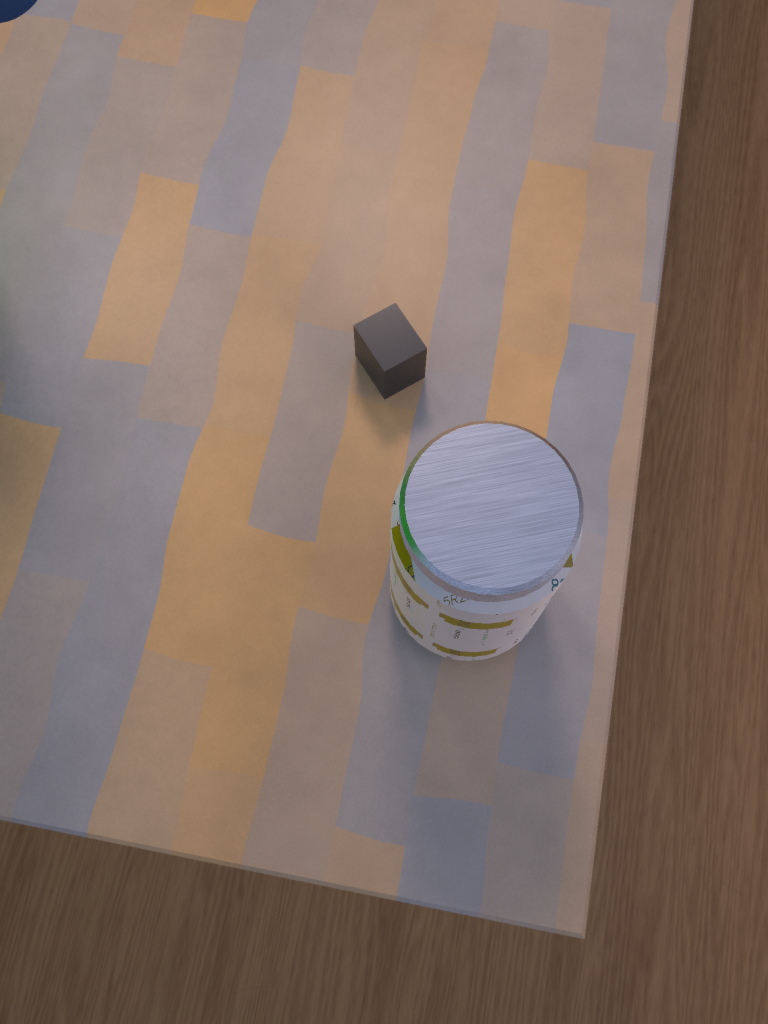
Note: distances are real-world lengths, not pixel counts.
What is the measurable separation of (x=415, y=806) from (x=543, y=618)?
106 mm

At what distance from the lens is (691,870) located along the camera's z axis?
1033 millimetres

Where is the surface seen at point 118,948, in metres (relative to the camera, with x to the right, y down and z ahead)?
(-0.270, 0.444, 1.011)

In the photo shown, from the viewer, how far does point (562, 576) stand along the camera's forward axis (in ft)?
1.226

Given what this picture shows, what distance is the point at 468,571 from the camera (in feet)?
1.164

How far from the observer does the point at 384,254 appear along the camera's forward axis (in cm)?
54.0

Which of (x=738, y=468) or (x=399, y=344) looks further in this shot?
(x=738, y=468)

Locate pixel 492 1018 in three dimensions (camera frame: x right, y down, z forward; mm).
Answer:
(108, 505, 990)

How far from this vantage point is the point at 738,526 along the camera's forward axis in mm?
1153

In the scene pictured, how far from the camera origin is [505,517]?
36.1 cm

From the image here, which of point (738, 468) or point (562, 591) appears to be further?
point (738, 468)

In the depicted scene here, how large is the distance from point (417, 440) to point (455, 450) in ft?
0.449

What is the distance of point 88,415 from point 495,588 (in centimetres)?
25.9

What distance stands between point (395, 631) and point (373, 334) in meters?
0.145

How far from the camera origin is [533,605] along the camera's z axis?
375 mm

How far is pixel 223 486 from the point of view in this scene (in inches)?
19.59

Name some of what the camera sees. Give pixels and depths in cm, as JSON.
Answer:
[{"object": "block", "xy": [390, 350], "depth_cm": 48.6}]
